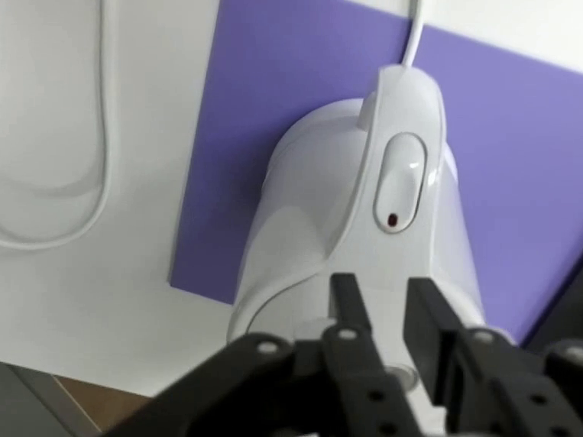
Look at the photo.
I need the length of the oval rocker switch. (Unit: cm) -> 3.9 centimeters
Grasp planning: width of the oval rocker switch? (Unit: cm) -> 1.7 centimeters
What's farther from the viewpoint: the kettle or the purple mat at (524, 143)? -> the purple mat
